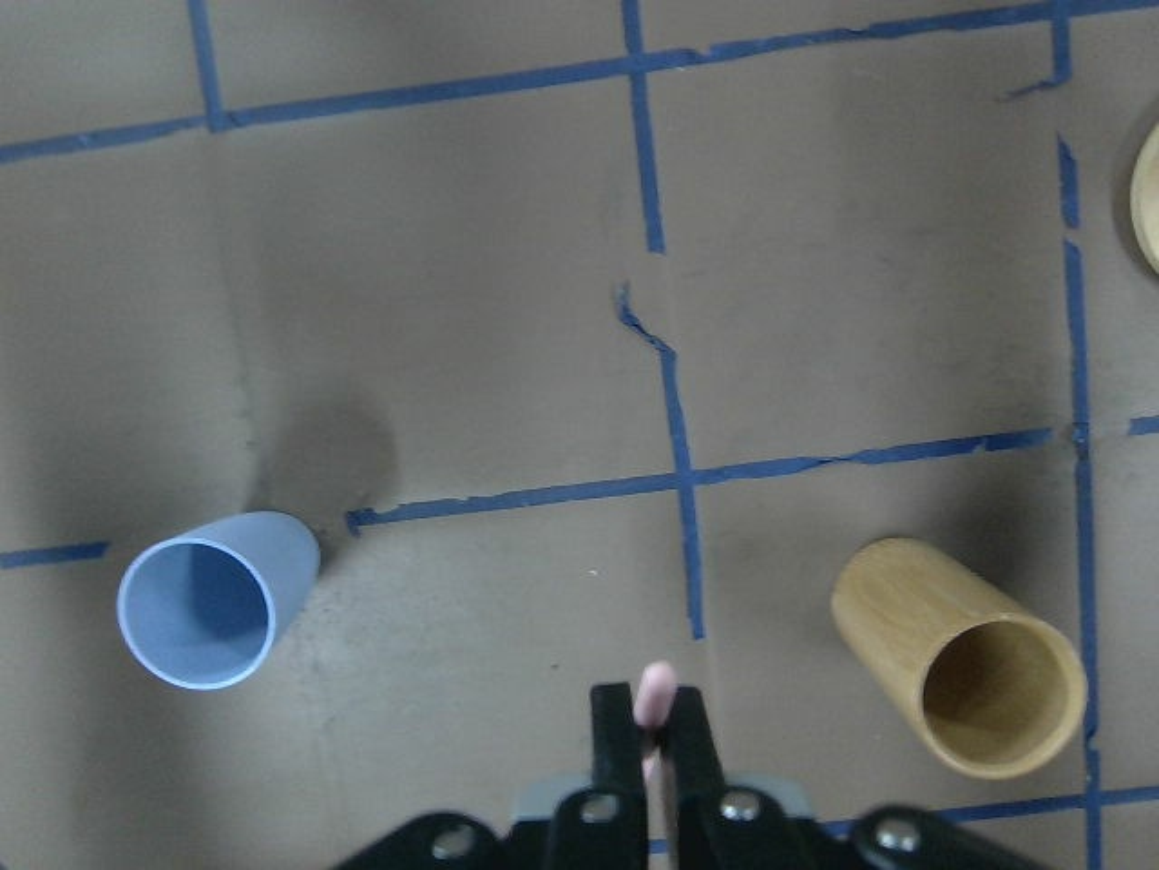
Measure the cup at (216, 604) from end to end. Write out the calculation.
Actual size: about 10.8 cm
Edge pixels: (125, 640), (317, 566)
Apparent size = sqrt((317 - 125)^2 + (640 - 566)^2) = 206 px
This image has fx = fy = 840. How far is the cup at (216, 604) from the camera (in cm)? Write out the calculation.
Distance from the camera = focal length * actual size / apparent size = 840 * 10.8 / 206 = 44.0 cm
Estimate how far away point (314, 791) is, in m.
0.542
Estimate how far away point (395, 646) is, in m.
0.525
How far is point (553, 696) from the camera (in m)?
0.529
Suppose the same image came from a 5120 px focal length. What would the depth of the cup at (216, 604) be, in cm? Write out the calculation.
Distance from the camera = focal length * actual size / apparent size = 5120 * 10.8 / 206 = 268.4 cm
